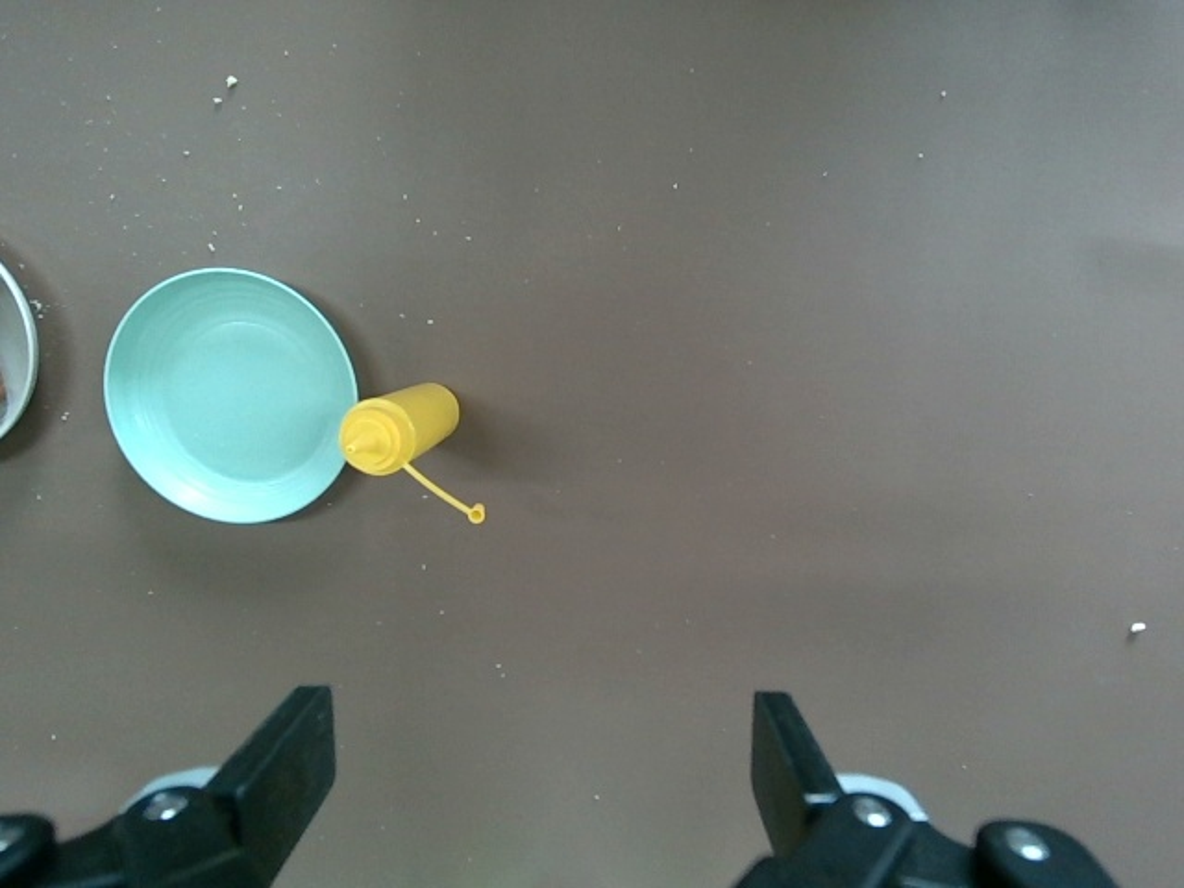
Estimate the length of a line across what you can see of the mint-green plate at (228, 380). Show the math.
Real size: about 19.9 cm
Edges: (203, 517), (252, 272)
Apparent size = sqrt((252 - 203)^2 + (517 - 272)^2) = 250 px
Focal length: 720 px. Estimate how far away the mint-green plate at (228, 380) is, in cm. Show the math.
Depth = focal length * real size / apparent size = 720 * 19.9 / 250 = 57.3 cm
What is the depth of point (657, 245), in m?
0.548
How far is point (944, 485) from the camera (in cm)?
58.0
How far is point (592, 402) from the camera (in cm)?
57.1
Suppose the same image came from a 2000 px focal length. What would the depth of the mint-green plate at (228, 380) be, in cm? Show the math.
Depth = focal length * real size / apparent size = 2000 * 19.9 / 250 = 159.2 cm
